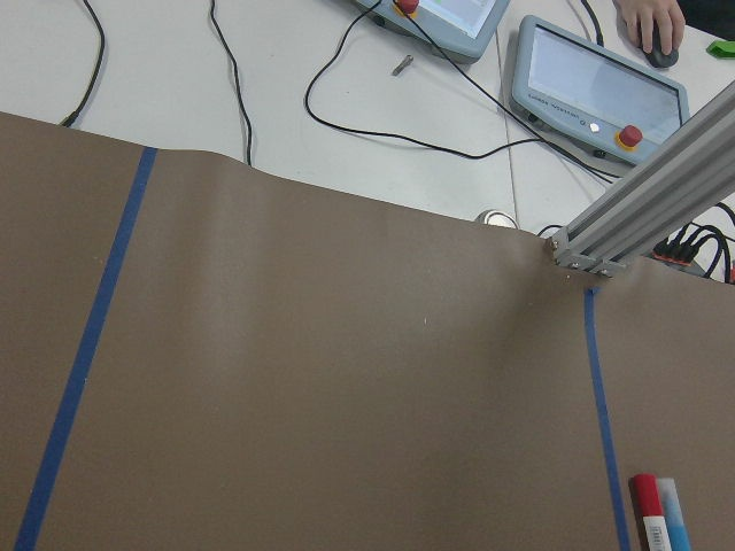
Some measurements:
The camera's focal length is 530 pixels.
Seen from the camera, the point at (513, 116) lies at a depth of 75.9 cm.
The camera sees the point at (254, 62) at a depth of 65.6 cm.
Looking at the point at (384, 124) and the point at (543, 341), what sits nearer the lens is the point at (543, 341).
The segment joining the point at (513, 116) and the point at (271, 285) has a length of 50.8 cm.
